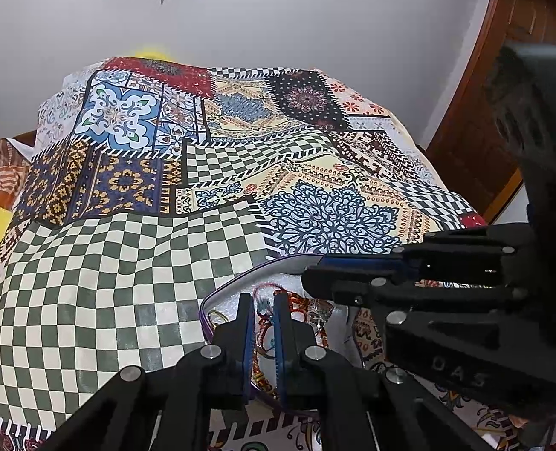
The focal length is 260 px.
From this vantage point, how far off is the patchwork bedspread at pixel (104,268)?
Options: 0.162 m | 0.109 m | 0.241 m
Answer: 0.162 m
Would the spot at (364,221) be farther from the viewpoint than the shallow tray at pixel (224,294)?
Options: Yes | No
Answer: Yes
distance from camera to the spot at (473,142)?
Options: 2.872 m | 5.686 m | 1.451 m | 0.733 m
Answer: 1.451 m
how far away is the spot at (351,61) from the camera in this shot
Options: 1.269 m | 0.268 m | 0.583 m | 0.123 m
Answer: 1.269 m
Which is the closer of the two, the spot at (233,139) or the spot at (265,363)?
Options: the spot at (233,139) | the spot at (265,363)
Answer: the spot at (265,363)
